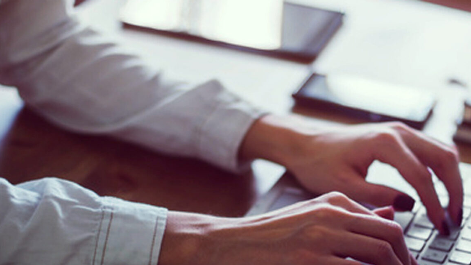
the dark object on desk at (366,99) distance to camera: 1133 mm.
